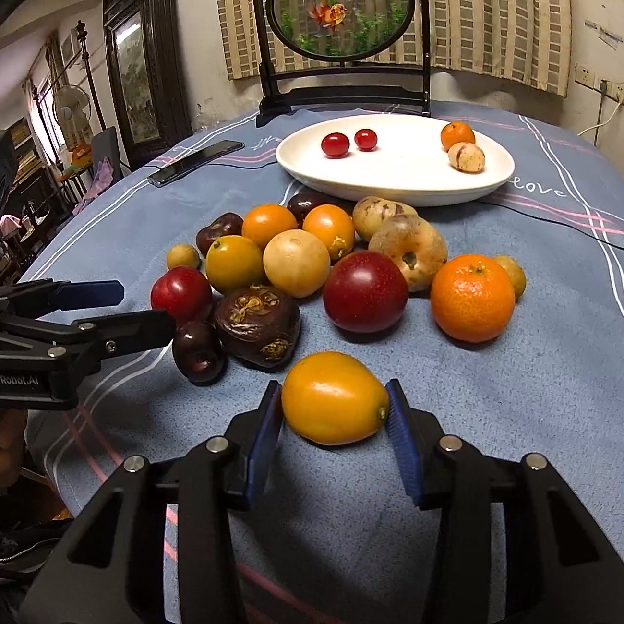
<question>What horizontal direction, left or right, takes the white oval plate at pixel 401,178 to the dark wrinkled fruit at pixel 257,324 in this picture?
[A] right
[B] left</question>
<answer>B</answer>
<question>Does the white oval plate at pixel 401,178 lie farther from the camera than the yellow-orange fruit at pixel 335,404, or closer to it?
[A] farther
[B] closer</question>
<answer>A</answer>
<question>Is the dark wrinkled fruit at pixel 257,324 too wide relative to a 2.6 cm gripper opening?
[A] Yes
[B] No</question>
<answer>A</answer>
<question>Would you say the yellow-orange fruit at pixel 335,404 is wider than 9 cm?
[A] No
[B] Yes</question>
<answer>A</answer>
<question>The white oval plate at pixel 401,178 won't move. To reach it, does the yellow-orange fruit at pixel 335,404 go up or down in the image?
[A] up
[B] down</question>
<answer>A</answer>
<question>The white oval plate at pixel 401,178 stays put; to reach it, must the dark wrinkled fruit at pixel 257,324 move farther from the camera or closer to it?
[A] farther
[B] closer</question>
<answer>A</answer>
